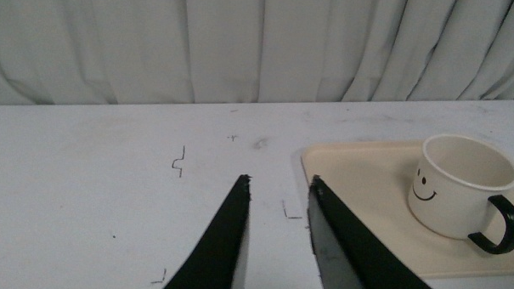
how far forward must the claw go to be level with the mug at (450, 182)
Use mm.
174 mm from the fingertips.
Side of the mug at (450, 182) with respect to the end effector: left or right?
From what I can see, right.
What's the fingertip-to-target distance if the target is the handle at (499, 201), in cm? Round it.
33 cm in a straight line.
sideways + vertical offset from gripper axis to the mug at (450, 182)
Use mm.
The gripper should go 200 mm right and 164 mm down.
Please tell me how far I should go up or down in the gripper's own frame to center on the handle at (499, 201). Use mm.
You'd move 169 mm down.
